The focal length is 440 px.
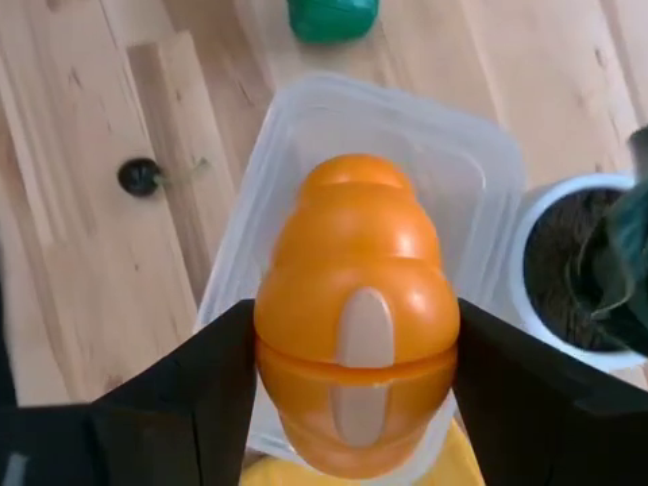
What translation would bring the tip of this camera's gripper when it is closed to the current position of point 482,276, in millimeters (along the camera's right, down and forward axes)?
(93, 2, 172)

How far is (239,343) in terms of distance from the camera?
0.083 m

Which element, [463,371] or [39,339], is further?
[39,339]

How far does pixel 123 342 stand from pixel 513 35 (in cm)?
32.1

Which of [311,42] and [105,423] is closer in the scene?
[105,423]

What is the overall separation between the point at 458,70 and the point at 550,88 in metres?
0.061

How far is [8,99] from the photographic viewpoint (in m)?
0.279

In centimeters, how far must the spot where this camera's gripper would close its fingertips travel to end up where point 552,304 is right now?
14.6

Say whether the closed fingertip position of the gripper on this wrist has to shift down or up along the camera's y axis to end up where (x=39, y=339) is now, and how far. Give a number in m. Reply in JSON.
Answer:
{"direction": "down", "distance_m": 0.043}

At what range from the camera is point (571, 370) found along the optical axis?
69 mm

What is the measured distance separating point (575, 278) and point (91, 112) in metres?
0.294

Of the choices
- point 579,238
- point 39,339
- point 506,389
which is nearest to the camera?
point 506,389

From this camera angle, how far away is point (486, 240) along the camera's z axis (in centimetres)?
28.2

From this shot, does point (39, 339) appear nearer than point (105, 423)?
No

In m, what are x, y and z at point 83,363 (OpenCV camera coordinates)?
(-0.154, 0.077, 0.275)

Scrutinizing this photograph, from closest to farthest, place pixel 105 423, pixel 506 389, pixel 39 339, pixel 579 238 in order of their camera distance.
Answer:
pixel 105 423, pixel 506 389, pixel 579 238, pixel 39 339

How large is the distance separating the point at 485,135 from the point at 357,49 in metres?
0.100

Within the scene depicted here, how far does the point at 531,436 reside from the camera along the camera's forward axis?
2.74 inches

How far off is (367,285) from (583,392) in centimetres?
3.7

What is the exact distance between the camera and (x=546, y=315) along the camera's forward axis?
21.0 centimetres

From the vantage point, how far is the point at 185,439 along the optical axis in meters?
0.060

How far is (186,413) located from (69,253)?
26.1 centimetres

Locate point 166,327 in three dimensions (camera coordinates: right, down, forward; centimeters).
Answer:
(-10.0, 5.4, 27.7)

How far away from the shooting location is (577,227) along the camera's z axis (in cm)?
21.2

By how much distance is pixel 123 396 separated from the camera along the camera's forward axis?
61mm

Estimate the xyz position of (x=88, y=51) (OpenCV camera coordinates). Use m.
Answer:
(-0.154, -0.125, 0.281)

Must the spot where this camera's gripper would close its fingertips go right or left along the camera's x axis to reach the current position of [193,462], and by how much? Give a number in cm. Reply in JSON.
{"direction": "left", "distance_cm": 2.7}
